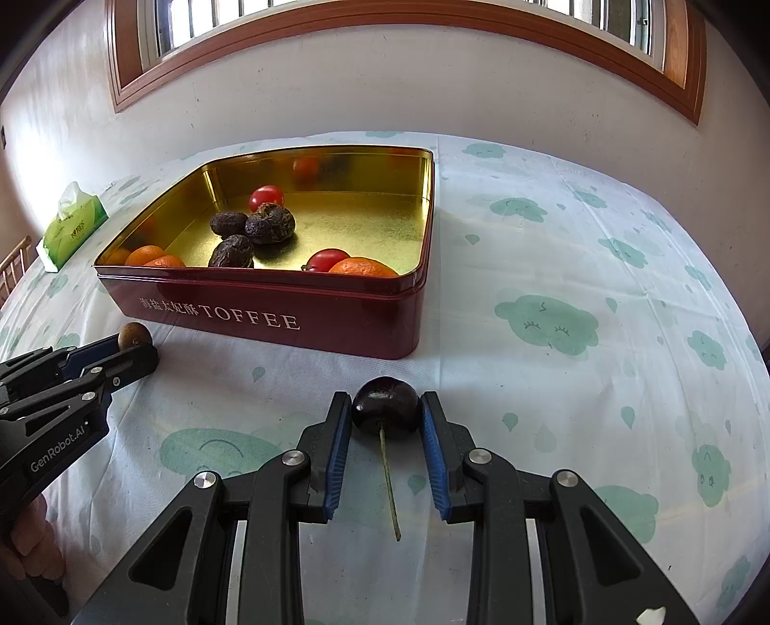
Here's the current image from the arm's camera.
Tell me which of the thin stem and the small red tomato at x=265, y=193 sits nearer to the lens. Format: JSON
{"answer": "thin stem"}
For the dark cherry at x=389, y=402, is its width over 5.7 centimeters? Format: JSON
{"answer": false}
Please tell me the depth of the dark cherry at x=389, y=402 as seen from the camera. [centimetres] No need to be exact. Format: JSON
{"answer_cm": 11}
